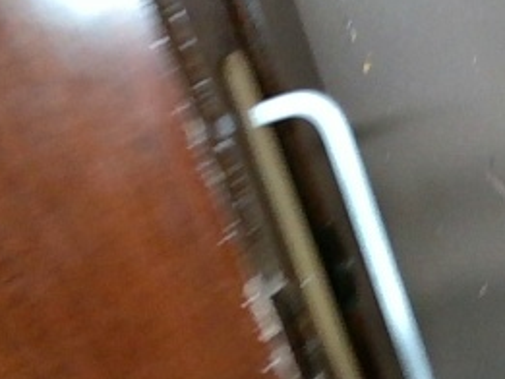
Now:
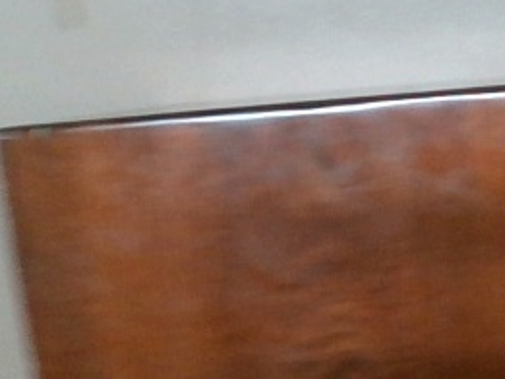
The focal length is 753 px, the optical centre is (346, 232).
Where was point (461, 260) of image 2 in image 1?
[30, 122]
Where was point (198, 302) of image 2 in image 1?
out of view
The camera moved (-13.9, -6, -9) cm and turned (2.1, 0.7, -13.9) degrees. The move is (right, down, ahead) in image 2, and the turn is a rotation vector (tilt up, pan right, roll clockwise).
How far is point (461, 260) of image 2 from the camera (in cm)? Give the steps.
Match in image 1: (30, 122)
Lens distortion: small
Without the rotation = (30, 122) rotated by (-2.1, -0.7, 13.9) degrees = (54, 76)
Shift in x = 54 - 461 = -407 px
Pixels from centre = 54 - 346 = -292 px
Depth = (focal length · move right - pixels from centre · move ahead) / shift = (753 · (-13.9) - (-292) · (-9)) / (-407) = (-10466.7 - 2628) / (-407) = -13094.7 / (-407) = 32.2 cm
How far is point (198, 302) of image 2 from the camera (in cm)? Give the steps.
Match in image 1: out of view, so can't triangulate
Depth ≈ 34.1 cm
